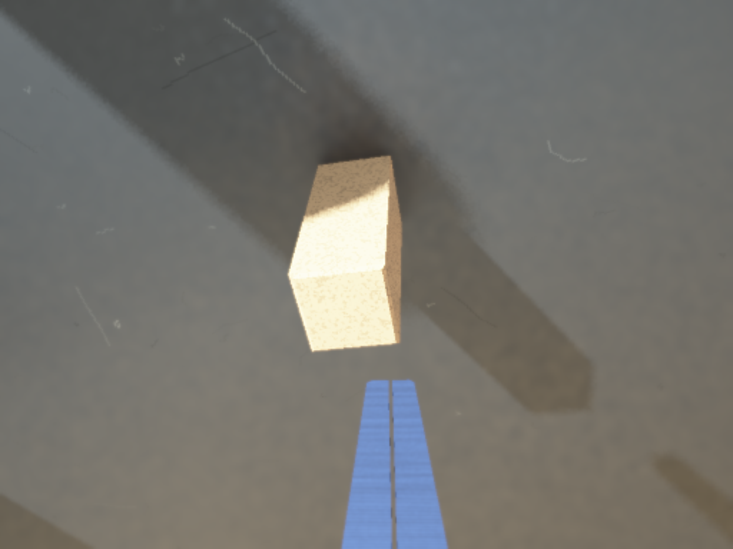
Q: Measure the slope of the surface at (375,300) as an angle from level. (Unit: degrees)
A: 0
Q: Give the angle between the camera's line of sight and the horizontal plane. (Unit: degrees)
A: 53
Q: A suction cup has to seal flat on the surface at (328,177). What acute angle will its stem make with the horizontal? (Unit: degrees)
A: 0
